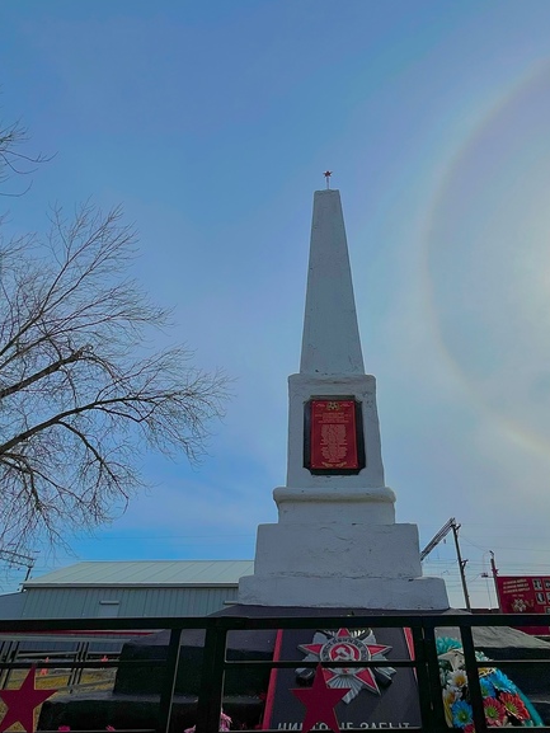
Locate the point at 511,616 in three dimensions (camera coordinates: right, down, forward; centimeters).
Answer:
(114, 121, 263)

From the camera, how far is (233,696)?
4.39 m

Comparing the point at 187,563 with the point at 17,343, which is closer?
the point at 17,343

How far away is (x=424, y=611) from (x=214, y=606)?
2129cm

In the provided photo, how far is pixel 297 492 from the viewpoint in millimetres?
6789

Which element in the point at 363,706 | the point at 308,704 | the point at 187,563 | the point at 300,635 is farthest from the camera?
the point at 187,563

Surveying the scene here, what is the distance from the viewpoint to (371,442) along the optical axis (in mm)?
7215

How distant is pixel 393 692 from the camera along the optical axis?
413cm

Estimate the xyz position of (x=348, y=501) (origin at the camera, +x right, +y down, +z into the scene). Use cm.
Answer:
(91, 164, 670)

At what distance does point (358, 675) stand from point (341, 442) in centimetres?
328

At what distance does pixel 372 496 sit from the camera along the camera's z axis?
21.9ft

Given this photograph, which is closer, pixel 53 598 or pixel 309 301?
pixel 309 301

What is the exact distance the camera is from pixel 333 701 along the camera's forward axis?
258cm

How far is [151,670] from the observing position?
15.3 feet

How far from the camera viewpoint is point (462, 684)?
148 inches

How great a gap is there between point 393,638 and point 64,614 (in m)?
25.3

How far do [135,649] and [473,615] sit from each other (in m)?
3.13

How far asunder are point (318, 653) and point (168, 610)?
22770 millimetres

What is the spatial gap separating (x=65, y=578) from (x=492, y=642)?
90.2 ft

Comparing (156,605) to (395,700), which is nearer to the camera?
(395,700)

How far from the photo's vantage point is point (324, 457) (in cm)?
711

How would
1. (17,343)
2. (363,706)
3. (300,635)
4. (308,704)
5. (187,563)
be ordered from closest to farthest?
1. (308,704)
2. (363,706)
3. (300,635)
4. (17,343)
5. (187,563)

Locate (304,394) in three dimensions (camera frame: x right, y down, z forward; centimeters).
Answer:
(43, 40, 764)
